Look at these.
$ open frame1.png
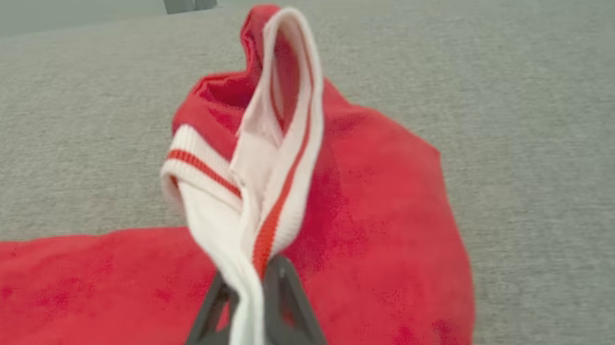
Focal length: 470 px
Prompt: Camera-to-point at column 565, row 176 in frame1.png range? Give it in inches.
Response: 7.4

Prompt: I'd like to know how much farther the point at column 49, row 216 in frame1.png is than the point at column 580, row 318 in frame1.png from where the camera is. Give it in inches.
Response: 1.6

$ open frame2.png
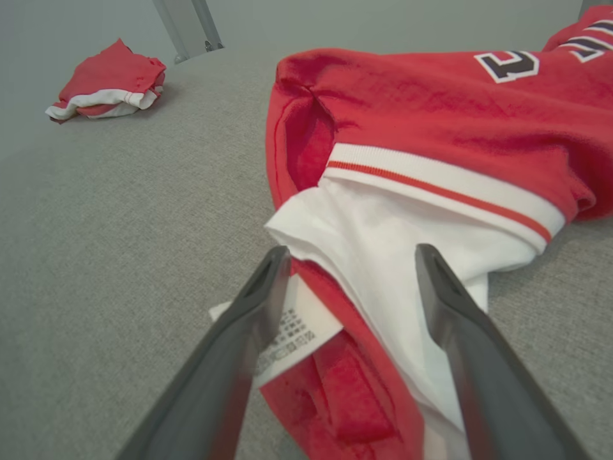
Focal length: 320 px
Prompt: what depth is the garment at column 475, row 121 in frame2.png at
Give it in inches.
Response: 4.9

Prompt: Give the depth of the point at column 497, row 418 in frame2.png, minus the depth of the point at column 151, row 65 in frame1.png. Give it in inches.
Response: -8.8

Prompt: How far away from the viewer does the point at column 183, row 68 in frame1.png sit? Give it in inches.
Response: 10.6

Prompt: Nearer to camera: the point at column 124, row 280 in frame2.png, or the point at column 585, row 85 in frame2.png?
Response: point at column 585, row 85 in frame2.png

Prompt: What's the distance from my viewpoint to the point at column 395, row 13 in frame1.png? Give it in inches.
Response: 11.7

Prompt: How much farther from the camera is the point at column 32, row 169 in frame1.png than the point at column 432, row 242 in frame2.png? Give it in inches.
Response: 3.5

